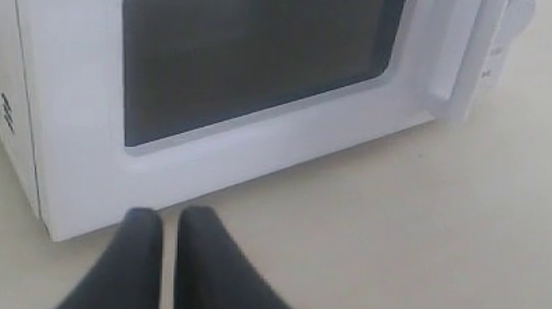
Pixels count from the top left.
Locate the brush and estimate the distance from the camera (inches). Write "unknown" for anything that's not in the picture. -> unknown
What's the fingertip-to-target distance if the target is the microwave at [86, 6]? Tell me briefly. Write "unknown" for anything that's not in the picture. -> About 10.0 in from the microwave at [86, 6].
